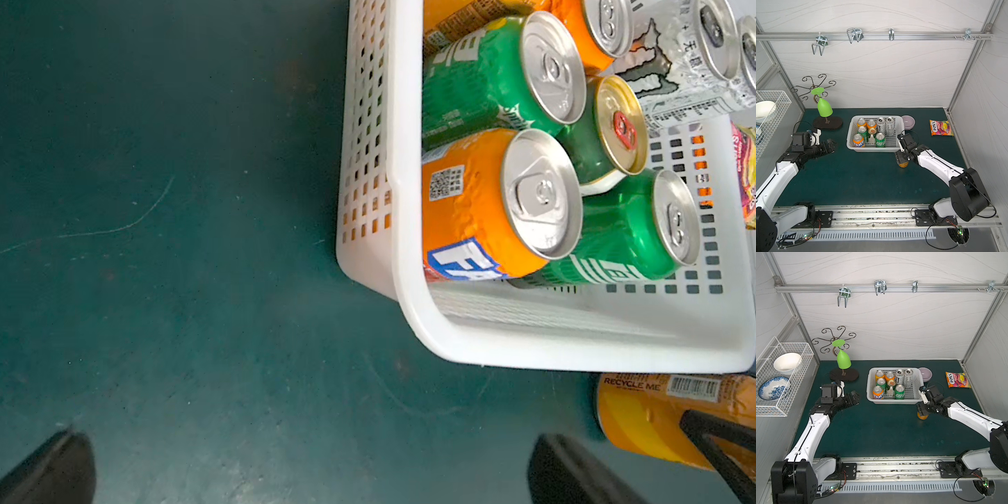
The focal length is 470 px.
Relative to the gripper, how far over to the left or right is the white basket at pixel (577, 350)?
12.8 centimetres right
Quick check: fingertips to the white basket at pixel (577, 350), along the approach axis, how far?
10.8 centimetres
